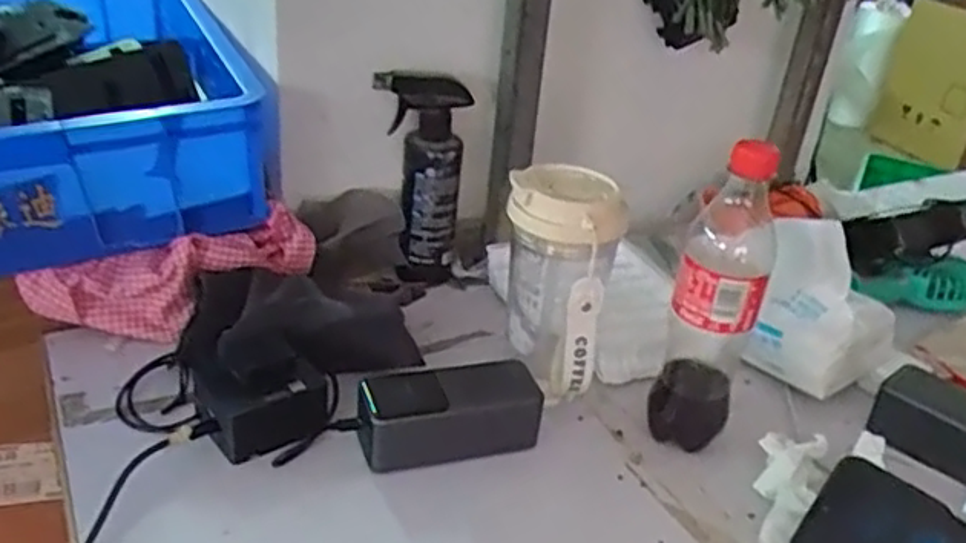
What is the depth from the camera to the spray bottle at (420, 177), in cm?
82.2
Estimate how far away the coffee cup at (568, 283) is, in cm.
67.0
